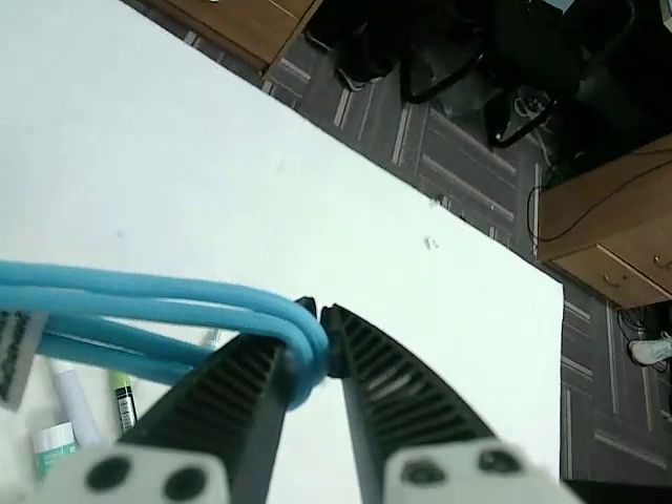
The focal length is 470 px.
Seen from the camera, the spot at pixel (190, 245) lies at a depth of 15 in.
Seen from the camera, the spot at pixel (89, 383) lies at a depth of 12 in.
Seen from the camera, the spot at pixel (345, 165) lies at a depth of 20 in.
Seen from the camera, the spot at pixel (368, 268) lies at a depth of 18 in.
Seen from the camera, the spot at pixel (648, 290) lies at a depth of 73 in.
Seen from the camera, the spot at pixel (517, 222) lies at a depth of 76 in.
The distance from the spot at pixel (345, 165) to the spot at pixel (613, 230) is 58 in.
